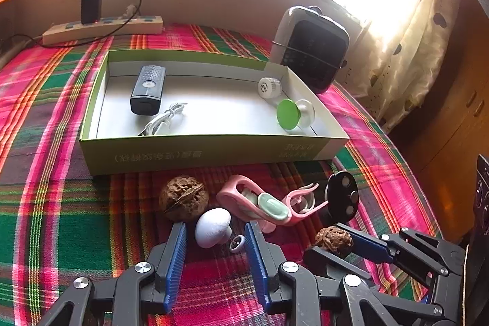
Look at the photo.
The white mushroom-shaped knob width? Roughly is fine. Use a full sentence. The span of the white mushroom-shaped knob from edge to edge is 2 centimeters.
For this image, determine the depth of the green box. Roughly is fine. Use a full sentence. Seen from the camera, the green box lies at a depth of 20 centimeters.
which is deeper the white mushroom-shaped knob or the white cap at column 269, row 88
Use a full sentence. In this photo, of the white mushroom-shaped knob and the white cap at column 269, row 88, the more distant one is the white cap.
